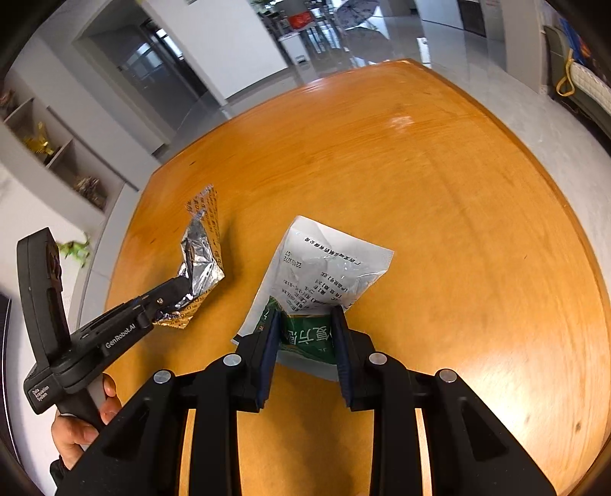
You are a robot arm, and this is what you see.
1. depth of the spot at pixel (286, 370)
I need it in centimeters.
16.3
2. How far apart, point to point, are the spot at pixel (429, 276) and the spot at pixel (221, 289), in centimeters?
19.0
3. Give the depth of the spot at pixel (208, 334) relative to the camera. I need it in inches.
8.2
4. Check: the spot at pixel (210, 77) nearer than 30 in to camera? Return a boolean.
false
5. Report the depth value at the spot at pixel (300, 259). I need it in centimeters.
10.6
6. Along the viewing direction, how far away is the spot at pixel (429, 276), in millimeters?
152
